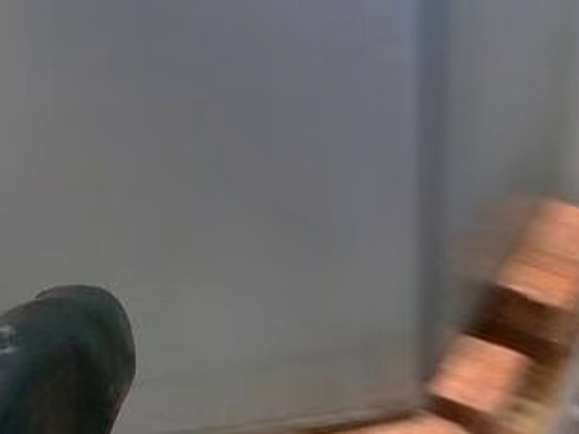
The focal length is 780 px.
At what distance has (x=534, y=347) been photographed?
2.854 ft

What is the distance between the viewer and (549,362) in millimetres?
885

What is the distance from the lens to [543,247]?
35.97 inches

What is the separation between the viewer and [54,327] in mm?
82

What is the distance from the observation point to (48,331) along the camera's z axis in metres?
0.080
